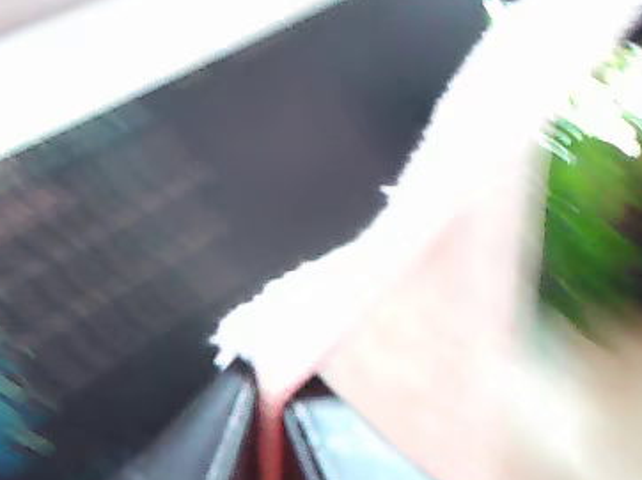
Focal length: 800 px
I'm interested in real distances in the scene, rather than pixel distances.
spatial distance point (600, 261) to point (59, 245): 478 mm.
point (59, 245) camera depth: 463 mm.
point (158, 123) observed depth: 507 mm.
